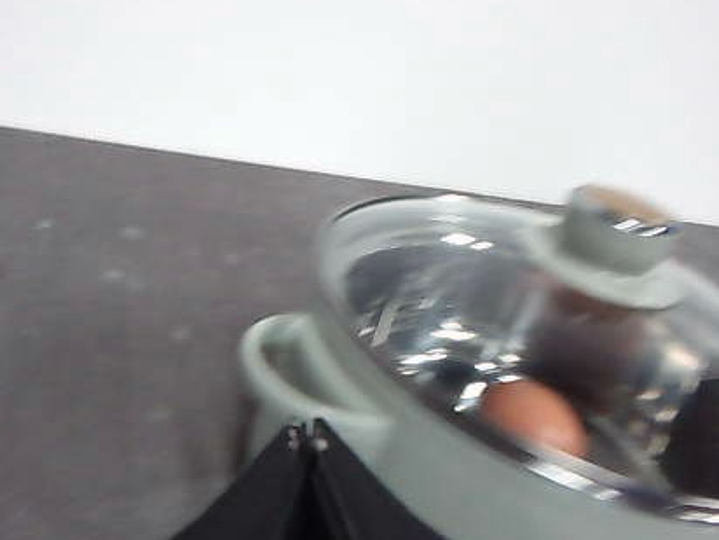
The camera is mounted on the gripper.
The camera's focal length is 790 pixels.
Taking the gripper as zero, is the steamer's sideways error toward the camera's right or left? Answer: Right
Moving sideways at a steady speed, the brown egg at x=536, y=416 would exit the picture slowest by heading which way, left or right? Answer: Left
